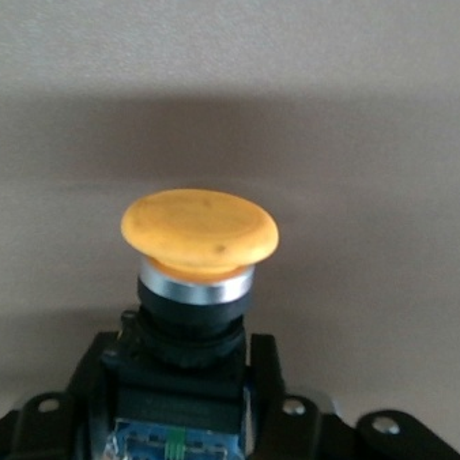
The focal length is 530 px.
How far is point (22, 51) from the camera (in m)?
0.162
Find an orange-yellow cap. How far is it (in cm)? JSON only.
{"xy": [199, 234], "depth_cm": 12.8}
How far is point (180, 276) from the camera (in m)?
0.128
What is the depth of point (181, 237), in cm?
12.6
